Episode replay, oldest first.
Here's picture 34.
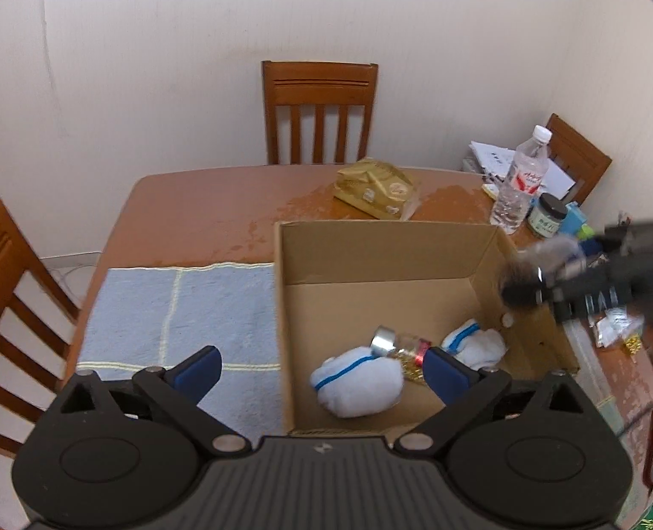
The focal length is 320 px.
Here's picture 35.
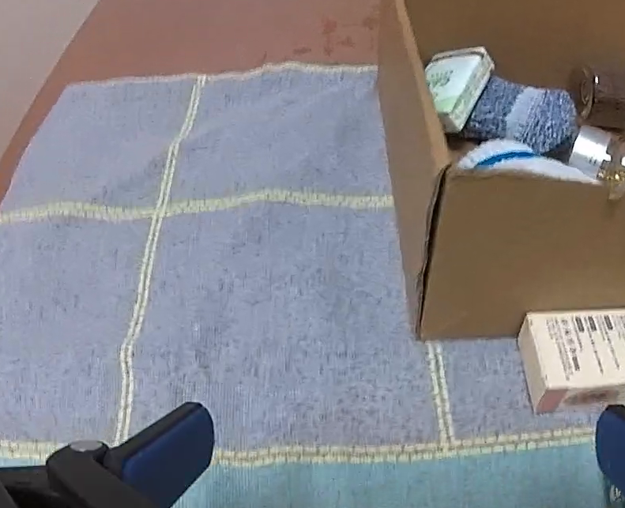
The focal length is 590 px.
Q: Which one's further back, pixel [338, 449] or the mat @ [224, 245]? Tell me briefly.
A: The mat @ [224, 245], by depth.
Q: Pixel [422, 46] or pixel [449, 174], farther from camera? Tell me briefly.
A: Looks like pixel [422, 46].
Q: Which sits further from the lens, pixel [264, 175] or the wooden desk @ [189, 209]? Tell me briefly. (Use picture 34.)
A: Pixel [264, 175].
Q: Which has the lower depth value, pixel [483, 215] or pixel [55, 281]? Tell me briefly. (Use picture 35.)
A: Looks like pixel [483, 215].
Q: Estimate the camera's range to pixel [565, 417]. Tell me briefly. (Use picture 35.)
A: 0.236 metres, roughly.
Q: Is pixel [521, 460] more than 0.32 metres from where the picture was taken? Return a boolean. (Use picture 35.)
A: false
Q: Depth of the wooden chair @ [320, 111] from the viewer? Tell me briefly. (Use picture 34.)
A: Somewhere near 0.972 metres.
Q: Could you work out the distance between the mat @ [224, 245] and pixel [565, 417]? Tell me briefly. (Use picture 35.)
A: approx 0.191 metres
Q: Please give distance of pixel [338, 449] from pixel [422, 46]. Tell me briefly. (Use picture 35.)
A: Best guess: 0.267 metres.
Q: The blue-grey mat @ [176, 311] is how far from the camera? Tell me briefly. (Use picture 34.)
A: I'd estimate 0.351 metres.
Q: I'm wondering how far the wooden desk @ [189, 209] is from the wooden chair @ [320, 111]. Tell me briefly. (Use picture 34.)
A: It comes to 0.673 metres.
